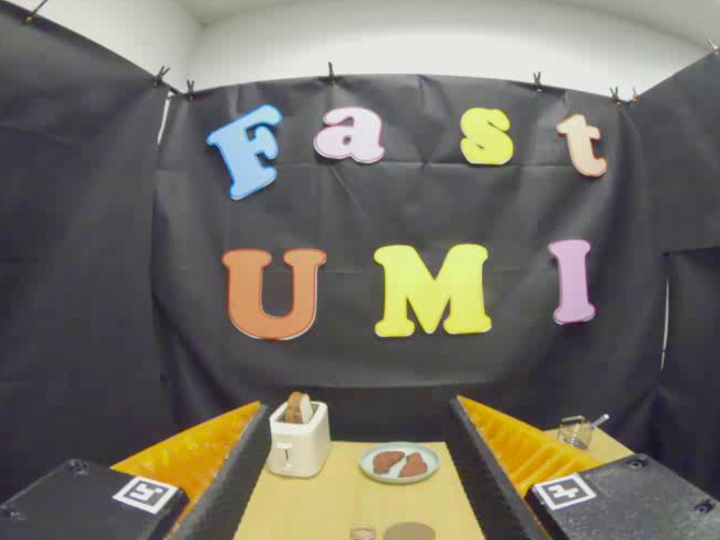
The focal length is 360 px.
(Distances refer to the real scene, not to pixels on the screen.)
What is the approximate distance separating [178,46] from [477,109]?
168.2cm

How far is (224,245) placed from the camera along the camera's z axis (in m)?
1.076

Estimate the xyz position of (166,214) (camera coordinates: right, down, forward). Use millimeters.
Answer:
(-633, -209, 1045)

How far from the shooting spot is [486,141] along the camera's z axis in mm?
1107

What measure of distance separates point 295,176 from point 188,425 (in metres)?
1.005

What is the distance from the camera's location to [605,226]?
1032 millimetres

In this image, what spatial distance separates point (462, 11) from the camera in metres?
1.284

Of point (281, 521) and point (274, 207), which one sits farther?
point (274, 207)

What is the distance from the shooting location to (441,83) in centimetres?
114.1

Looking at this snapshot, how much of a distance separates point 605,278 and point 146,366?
1.515m

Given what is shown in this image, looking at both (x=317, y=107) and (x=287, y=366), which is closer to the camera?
(x=287, y=366)

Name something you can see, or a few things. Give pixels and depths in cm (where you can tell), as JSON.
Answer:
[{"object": "glass jar", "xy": [576, 431]}, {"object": "plate", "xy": [400, 462], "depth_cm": 74.7}, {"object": "round brown coaster", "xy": [409, 535], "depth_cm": 47.8}, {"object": "white toaster", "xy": [299, 439], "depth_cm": 69.5}]

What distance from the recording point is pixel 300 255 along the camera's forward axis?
106.4 centimetres

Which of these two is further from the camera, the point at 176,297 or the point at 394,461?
the point at 176,297

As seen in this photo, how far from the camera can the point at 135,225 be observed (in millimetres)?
952

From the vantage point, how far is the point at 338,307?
3.396 ft

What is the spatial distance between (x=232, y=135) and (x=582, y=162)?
126.5 cm

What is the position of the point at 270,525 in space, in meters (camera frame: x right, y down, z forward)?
(-0.169, 0.562, 0.503)
